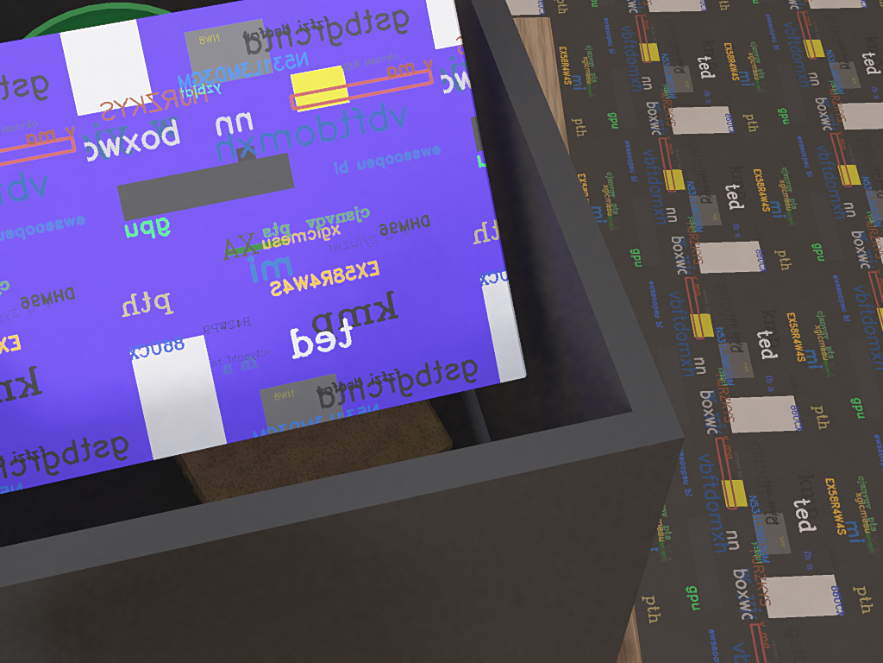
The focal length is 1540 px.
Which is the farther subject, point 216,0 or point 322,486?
point 216,0

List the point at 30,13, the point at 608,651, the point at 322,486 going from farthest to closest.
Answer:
the point at 30,13 > the point at 608,651 > the point at 322,486

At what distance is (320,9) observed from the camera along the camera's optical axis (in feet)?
1.781

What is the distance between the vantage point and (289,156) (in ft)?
1.786

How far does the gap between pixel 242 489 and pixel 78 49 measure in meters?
0.224

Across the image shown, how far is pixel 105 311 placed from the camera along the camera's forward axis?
53.7 centimetres

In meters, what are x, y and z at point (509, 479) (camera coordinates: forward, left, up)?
(0.480, -0.021, -0.046)

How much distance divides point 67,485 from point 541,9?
5.471ft

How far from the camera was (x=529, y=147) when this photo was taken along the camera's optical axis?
1.826 ft

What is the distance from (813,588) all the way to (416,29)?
1.323 m

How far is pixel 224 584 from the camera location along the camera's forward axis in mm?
488

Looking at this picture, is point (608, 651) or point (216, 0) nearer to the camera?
point (608, 651)

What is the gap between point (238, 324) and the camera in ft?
1.789

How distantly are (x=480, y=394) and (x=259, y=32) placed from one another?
0.256m

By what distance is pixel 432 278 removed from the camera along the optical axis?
55.6 cm

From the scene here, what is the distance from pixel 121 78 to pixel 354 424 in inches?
8.50

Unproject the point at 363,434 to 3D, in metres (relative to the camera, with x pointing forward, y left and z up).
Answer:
(0.690, 0.035, -0.046)

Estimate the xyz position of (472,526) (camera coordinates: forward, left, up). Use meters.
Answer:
(0.500, -0.010, -0.063)

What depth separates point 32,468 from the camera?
0.536 meters

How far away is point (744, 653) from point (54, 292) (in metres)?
1.299

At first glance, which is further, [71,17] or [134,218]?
[71,17]

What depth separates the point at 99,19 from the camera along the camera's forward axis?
63.6cm

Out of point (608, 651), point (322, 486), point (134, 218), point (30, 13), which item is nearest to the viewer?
point (322, 486)
